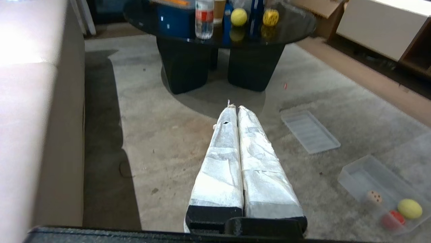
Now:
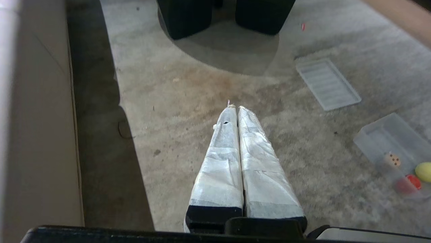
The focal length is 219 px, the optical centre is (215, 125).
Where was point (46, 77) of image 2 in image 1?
[68, 115]
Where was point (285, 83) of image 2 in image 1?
[272, 130]
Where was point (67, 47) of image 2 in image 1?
[83, 96]
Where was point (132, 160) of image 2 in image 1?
[130, 198]
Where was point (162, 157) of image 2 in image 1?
[160, 195]
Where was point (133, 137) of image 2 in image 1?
[133, 176]
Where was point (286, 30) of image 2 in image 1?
[271, 88]
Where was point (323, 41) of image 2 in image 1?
[303, 97]
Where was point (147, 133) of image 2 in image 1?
[146, 173]
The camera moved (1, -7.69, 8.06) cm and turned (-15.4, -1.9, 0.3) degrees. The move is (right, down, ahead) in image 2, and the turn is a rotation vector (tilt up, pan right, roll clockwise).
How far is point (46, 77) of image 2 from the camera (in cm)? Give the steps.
Same point in image 1: (68, 115)
Lens distortion: small
Corrected for the turn = (68, 115) rotated by (15.4, 1.9, -0.3) degrees = (71, 55)
Shift in x = 71 − 46 = 25 px
Pixels from centre = 71 − 215 = -144 px
Depth = (focal length × move right − pixels from centre × move ahead) / shift = (219 × 1 − (-144) × 8.06) / 25 = (219 − (-1160.64)) / 25 = 1379.64 / 25 = 55.2 cm
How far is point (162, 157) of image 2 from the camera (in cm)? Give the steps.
Same point in image 1: (160, 195)
Lens distortion: small
Corrected for the turn = (160, 195) rotated by (15.4, 1.9, -0.3) degrees = (170, 134)
Shift in y = 134 − 157 = -23 px
Pixels from centre = 134 − 125 = 9 px
Depth = (focal length × move down − pixels from centre × move ahead) / shift = (219 × (-7.69) − 9 × 8.06) / (-23) = (-1684.11 − 72.54) / (-23) = -1756.65 / (-23) = 76.4 cm
